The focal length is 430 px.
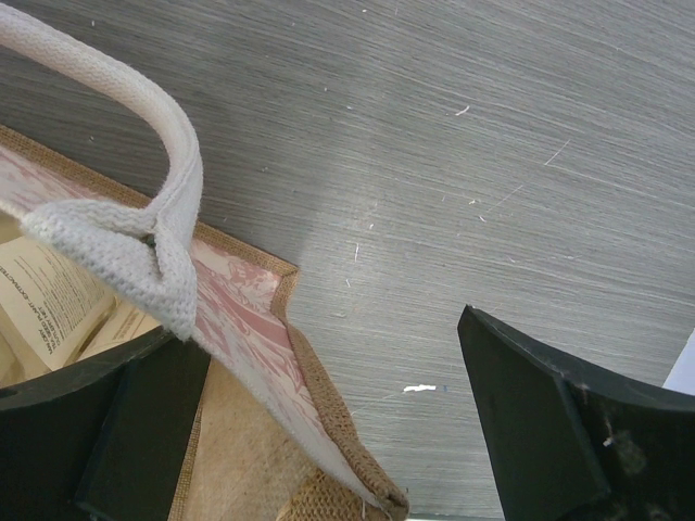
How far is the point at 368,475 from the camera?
0.393 ft

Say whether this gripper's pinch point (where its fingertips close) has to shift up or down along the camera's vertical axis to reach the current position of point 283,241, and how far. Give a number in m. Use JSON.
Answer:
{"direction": "up", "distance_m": 0.037}

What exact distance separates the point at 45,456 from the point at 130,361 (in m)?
0.03

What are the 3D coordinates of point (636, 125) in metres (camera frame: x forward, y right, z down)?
(0.352, 0.246, -0.117)

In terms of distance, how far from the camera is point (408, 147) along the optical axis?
0.33 m

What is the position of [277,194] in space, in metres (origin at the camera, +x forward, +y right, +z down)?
(0.322, -0.048, -0.053)

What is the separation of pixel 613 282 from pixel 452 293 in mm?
162

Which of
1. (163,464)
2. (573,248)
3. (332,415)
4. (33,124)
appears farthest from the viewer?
(573,248)

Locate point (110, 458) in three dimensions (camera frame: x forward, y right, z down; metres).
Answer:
(0.087, -0.048, 0.040)

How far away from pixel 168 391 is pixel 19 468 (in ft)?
0.17

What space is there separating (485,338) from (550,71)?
291 mm

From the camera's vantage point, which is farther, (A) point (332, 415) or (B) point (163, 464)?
(A) point (332, 415)

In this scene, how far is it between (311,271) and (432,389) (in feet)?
0.55

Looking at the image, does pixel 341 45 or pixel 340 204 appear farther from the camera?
pixel 340 204

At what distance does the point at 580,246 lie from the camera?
381 millimetres

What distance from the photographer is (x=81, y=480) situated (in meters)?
0.08

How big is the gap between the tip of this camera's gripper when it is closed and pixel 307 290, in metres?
0.20

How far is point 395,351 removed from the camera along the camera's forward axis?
0.38 metres

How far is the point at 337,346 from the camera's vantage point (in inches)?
14.66

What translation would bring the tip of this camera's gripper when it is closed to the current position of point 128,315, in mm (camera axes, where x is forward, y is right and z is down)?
(110, -128, 13)

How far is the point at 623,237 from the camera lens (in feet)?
1.26

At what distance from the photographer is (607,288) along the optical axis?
40.1 cm

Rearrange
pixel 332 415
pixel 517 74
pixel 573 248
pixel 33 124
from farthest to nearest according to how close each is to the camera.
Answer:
1. pixel 573 248
2. pixel 517 74
3. pixel 33 124
4. pixel 332 415

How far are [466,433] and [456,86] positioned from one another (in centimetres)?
32.7

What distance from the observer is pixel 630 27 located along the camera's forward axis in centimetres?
32.5

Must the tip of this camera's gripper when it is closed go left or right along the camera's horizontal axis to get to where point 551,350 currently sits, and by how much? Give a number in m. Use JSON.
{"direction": "right", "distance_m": 0.053}

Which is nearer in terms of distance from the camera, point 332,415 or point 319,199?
point 332,415
